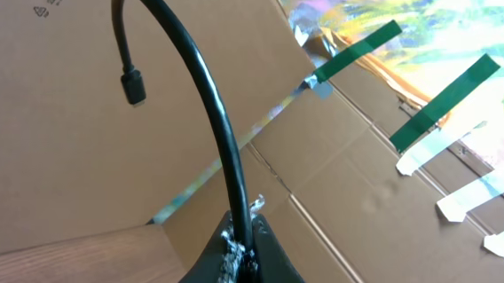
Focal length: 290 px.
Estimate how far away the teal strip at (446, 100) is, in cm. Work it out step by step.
Real span ~ 32.2 cm
Edges: (395, 145), (493, 60)
Span in pixels = sqrt((493 - 395)**2 + (145 - 60)**2) = 130 px
Distance from the camera = focal length * real span / span in pixels = 290 * 32.2 / 130 = 71.8 cm
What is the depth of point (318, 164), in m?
0.848
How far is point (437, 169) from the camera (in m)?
0.731
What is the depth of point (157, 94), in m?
0.537
